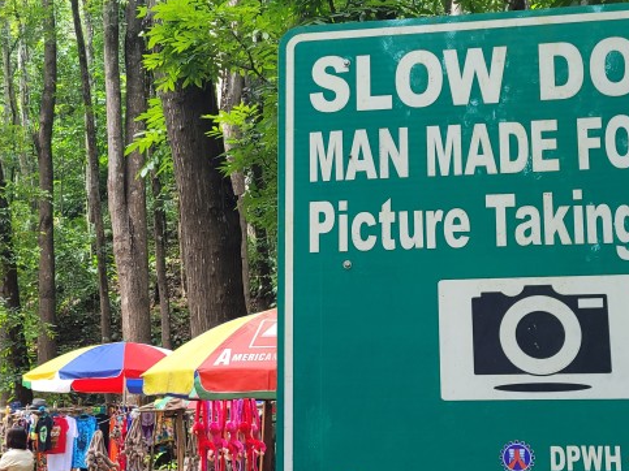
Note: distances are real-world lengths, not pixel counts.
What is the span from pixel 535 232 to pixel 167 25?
18.9ft

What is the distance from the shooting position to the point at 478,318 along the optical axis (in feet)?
5.62

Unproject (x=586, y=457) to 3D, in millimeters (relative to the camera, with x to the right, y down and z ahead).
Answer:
(486, 397, 1627)

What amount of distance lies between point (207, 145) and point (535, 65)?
831 centimetres

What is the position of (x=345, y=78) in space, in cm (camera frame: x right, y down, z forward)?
(6, -32, 187)

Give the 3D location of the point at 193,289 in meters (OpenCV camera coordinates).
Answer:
(-1.31, 0.59, 9.84)

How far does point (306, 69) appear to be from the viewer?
1.89 metres

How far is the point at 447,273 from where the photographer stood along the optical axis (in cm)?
174

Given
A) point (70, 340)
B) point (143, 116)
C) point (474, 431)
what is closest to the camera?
point (474, 431)

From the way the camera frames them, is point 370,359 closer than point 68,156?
Yes

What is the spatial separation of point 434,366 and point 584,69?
0.64 meters

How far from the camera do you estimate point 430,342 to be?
1.71m

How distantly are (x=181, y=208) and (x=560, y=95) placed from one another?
8159 millimetres

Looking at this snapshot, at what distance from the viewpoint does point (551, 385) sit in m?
1.67

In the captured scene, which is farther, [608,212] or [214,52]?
[214,52]

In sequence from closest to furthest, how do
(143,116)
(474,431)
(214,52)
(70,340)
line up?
(474,431) < (214,52) < (143,116) < (70,340)

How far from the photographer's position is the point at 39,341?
2033 cm

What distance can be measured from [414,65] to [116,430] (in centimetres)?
1162

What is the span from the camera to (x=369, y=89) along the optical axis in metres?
1.85

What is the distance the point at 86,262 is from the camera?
103ft

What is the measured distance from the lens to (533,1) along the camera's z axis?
18.2 feet

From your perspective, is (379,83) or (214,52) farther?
(214,52)

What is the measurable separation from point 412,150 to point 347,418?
0.54m
